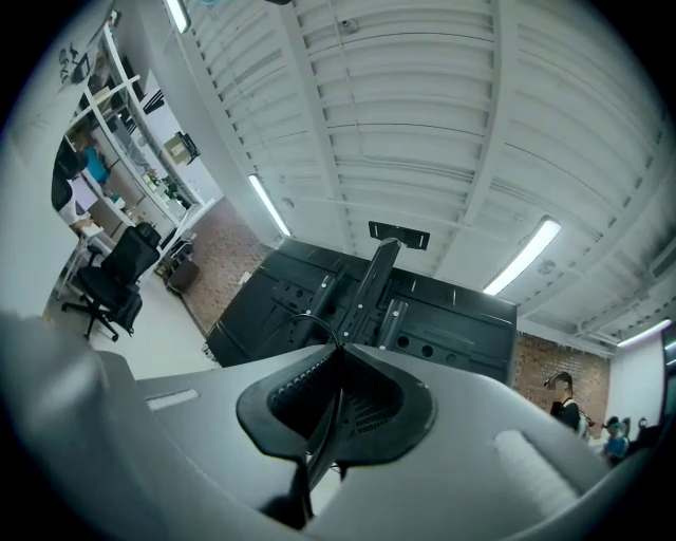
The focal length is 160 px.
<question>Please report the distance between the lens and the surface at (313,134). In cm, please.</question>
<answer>Looks like 126.2 centimeters.</answer>
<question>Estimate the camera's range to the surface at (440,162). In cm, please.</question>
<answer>I'd say 110.3 centimeters.</answer>
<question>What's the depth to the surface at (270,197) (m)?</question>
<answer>It's about 2.069 meters away.</answer>
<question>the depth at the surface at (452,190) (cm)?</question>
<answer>124.7 centimeters, roughly.</answer>
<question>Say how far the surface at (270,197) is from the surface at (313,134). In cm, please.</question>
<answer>approx 111.9 centimeters</answer>
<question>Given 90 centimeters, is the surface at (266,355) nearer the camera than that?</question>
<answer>Yes.</answer>
